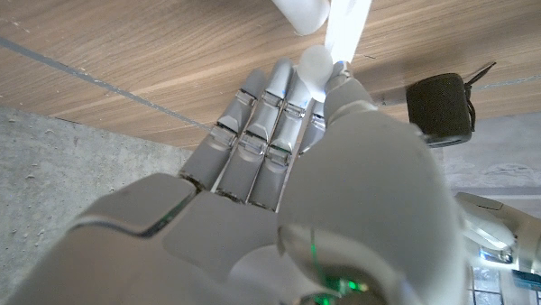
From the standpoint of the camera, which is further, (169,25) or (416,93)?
(416,93)

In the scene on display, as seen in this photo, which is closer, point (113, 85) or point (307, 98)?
point (307, 98)

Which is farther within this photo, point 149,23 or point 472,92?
point 472,92

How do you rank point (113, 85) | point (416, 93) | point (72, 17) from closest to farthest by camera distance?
point (72, 17)
point (113, 85)
point (416, 93)

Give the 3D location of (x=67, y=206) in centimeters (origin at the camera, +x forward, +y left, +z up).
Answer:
(42.4, 43.1, -10.6)

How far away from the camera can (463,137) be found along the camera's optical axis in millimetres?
315

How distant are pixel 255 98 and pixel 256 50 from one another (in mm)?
154

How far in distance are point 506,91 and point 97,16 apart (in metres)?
0.675

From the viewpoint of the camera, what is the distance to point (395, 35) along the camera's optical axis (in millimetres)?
239

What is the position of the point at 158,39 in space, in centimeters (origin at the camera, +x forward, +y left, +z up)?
(22.7, 12.4, 11.5)

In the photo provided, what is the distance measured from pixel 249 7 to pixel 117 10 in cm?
12.2

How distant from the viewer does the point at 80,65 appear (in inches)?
10.37

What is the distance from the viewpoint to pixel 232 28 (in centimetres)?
21.8

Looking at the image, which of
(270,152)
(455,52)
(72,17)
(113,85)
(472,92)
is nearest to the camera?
(270,152)

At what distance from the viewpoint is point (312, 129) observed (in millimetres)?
126

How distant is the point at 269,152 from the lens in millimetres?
115

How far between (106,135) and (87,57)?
33.0 centimetres

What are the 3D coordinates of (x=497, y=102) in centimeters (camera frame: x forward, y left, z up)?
(46.4, -52.3, 10.6)

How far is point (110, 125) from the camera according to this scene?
1.564 feet

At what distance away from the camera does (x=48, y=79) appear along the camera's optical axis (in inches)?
11.35

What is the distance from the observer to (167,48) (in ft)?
0.791

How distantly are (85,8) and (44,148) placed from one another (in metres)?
0.373

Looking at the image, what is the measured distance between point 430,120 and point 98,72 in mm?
503
